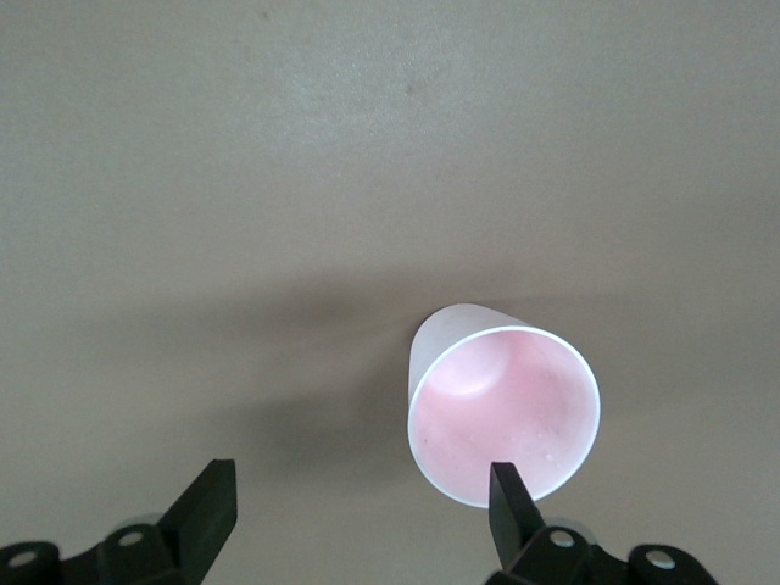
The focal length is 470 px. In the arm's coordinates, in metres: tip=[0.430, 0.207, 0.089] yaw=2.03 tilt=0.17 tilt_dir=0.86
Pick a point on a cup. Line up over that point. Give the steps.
Cup: pixel (502, 390)
Going straight down, the gripper lands at: (362, 371)
Offset right in the image ≈ 0.072 m
Offset up in the image ≈ -0.006 m
Image right, in the arm's axes = (cos(yaw), sin(yaw)) = (cos(2.03), sin(2.03)) = (-0.443, 0.896)
Image up, in the arm's axes = (-sin(yaw), cos(yaw)) = (-0.896, -0.443)
Move = offset right · image right + offset up · image up = 0.072 · (-0.443, 0.896) + (-0.006) · (-0.896, -0.443) = (-0.027, 0.067) m
New position = tip + move = (0.430, 0.207) + (-0.027, 0.067) = (0.403, 0.274) m
Distance to move = √((-0.027)² + 0.067²) = 0.072 m
Already lined up (within 0.02 m)? 0.072 ≥ 0.02, so no
